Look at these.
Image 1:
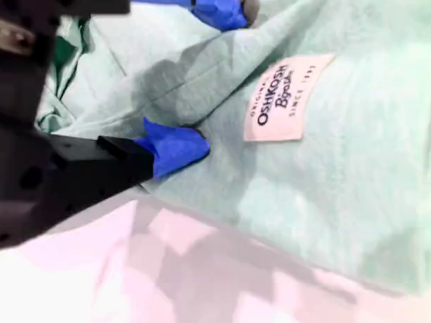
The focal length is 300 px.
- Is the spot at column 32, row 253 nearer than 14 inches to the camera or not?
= Yes
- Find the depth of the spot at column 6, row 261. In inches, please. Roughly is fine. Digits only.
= 8
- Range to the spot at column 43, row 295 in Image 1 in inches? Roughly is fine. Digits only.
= 7
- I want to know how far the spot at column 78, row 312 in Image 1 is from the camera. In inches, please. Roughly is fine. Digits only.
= 6
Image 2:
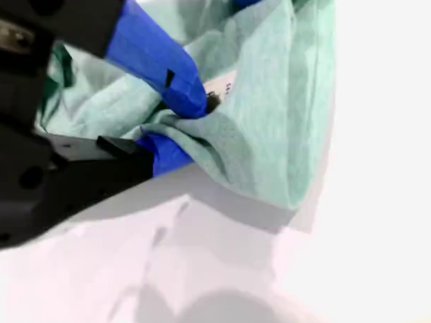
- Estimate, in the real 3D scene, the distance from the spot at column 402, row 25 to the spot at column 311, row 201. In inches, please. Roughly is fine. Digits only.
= 3
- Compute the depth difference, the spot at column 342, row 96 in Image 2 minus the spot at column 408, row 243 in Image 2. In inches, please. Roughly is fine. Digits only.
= 1
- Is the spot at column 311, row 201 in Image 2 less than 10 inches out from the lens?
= Yes
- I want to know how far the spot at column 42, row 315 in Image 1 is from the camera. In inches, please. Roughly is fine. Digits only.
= 7
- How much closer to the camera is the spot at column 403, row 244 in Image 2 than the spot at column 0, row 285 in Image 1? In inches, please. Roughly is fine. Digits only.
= 4
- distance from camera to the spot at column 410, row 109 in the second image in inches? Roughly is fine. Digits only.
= 4
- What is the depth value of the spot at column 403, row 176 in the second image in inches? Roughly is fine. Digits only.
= 4
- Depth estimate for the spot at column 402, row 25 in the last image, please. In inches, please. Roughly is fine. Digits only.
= 5
